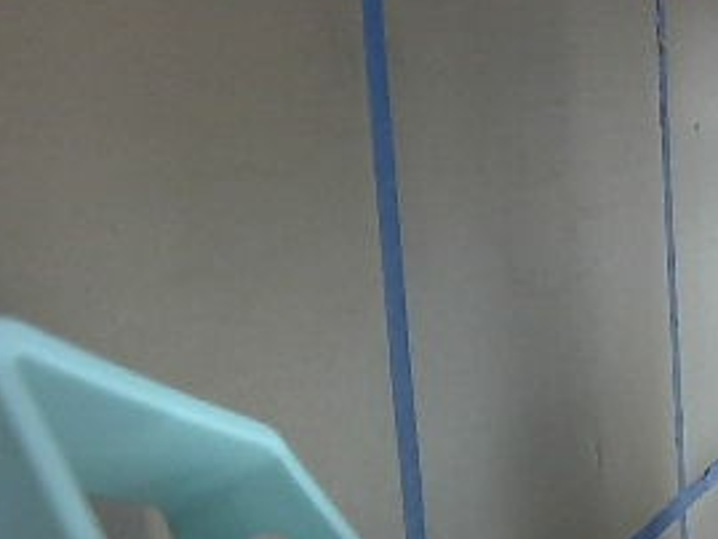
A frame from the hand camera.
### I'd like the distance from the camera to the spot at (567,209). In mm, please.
It's about 425 mm away.

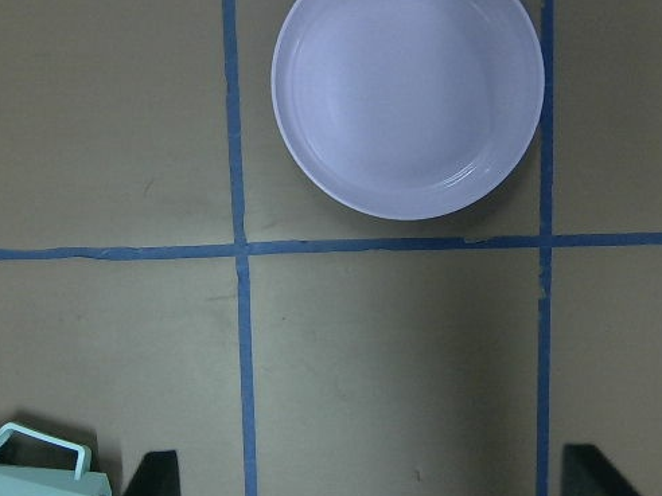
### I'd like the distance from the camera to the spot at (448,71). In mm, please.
It's about 478 mm away.

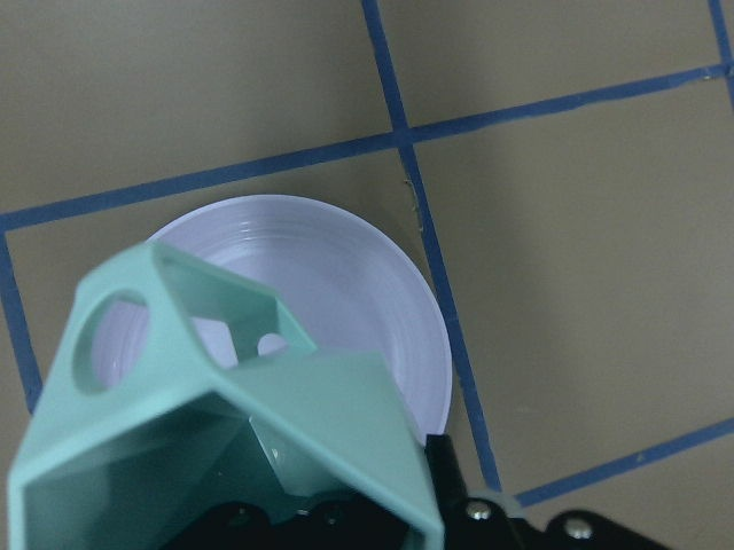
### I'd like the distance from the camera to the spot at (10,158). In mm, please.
It's about 297 mm away.

